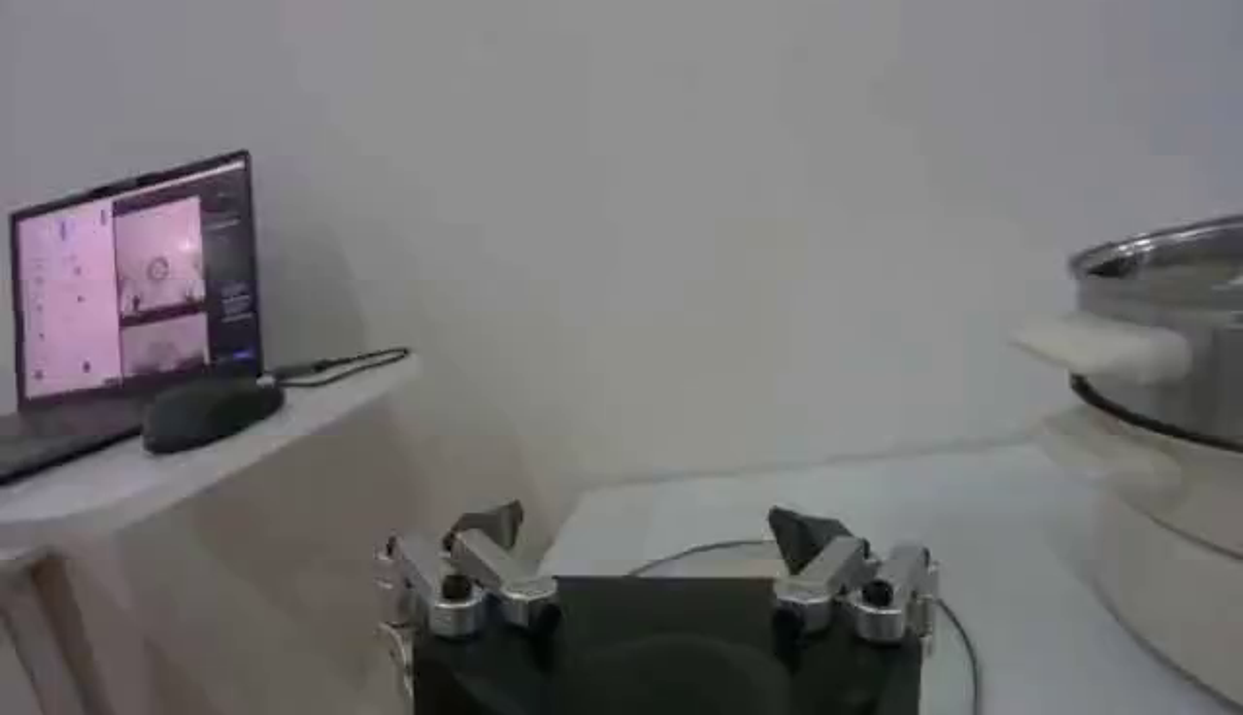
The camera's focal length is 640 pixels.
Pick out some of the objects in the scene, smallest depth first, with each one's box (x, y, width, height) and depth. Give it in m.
- white electric cooking pot: [1016, 216, 227, 487]; 0.291 m
- black computer mouse: [142, 379, 142, 76]; 0.444 m
- laptop: [0, 152, 262, 332]; 0.724 m

